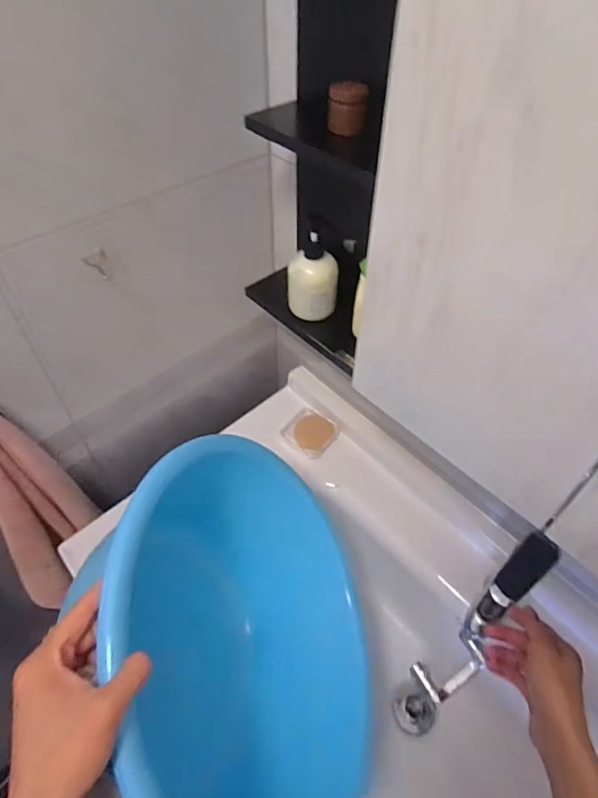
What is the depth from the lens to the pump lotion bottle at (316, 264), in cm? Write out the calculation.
Edges: (316, 218), (316, 322)
Real span across the line of sight ~ 13.9 cm
Apparent span = 322 - 218 = 104 px
Focal length ~ 480 px
Distance = focal length * real span / apparent span = 480 * 13.9 / 104 = 64.2 cm
